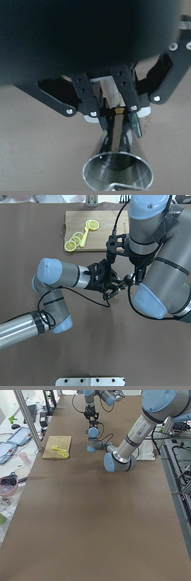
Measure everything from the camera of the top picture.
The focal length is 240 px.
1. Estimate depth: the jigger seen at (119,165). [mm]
188
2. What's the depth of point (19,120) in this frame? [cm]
36.1
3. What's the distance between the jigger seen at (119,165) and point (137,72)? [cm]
17.2
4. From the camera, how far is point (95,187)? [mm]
177
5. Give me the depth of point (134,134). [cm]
19.1
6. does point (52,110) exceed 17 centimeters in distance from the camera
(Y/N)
Y
